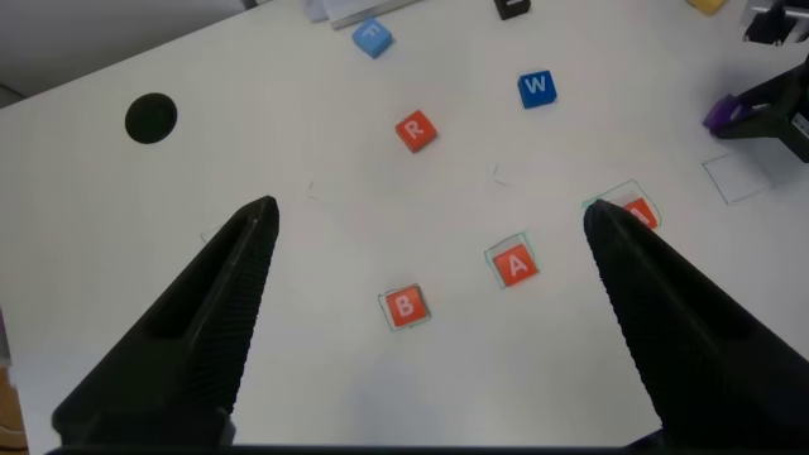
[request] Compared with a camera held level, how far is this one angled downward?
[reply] about 79 degrees
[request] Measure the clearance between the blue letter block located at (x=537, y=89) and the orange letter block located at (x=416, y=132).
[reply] about 9.2 cm
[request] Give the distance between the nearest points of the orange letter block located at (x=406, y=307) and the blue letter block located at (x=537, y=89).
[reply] about 20.7 cm
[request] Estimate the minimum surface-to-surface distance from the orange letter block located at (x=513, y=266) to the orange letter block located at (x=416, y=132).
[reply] about 12.6 cm
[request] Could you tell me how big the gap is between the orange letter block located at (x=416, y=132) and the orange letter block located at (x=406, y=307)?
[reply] about 12.8 cm
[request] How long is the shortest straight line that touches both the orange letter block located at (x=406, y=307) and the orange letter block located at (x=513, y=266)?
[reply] about 7.3 cm
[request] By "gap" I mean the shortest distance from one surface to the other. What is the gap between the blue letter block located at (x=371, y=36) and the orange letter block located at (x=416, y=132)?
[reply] about 8.0 cm
